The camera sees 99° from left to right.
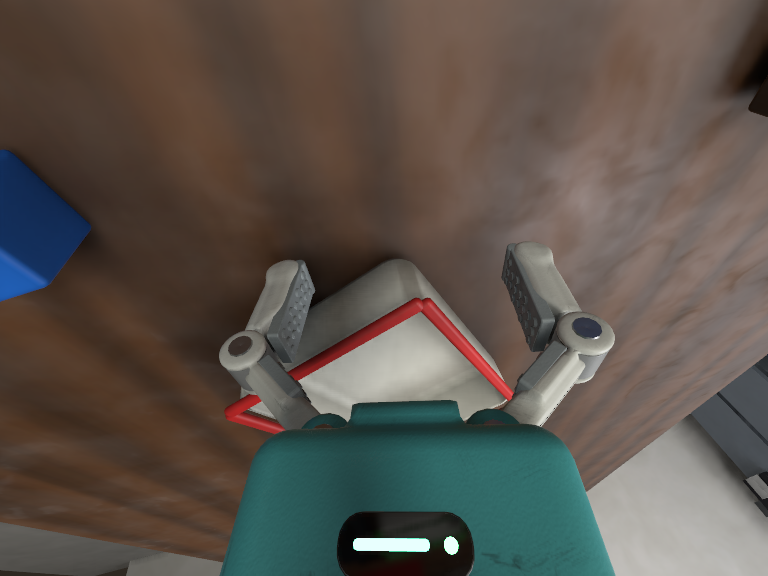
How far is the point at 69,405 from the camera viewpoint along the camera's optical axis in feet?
0.567

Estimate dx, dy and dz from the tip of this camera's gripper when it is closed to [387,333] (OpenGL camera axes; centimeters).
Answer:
(-0.5, -3.2, -5.8)

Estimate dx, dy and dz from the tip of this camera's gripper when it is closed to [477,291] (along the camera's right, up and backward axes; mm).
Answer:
(42, -10, -53)

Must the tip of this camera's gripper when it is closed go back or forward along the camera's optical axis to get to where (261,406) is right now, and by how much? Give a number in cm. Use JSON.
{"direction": "forward", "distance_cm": 3.9}

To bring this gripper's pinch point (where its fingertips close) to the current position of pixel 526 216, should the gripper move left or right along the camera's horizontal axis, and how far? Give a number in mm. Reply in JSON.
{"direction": "right", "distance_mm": 55}

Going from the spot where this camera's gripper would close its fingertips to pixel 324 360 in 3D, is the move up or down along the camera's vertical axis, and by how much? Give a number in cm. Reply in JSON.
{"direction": "down", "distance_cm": 3.6}

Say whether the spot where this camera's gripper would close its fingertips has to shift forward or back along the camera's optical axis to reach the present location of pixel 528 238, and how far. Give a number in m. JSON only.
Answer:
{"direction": "forward", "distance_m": 0.034}

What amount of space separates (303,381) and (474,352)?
102 millimetres

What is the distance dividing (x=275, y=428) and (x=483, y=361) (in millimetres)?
105

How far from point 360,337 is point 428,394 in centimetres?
13.4

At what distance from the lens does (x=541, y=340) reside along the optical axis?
0.304ft

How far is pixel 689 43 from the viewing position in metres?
0.106

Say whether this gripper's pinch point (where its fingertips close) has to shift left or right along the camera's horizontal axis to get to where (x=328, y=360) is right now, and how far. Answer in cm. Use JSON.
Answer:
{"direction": "left", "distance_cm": 2.9}

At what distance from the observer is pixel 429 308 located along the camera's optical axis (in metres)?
0.117

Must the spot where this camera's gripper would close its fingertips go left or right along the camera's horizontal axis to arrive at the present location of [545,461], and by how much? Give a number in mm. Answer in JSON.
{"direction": "right", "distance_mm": 18}

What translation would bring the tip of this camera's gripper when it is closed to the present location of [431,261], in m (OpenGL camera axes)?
(0.015, 0.004, -0.032)

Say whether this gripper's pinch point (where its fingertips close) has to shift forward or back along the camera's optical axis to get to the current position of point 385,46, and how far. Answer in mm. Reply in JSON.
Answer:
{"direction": "back", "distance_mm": 29}

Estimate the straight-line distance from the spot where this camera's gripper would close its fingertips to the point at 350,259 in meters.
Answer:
0.031

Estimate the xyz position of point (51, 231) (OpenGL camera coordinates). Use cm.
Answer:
(-9.5, 1.6, -9.4)

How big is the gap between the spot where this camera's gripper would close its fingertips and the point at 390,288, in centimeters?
1.4
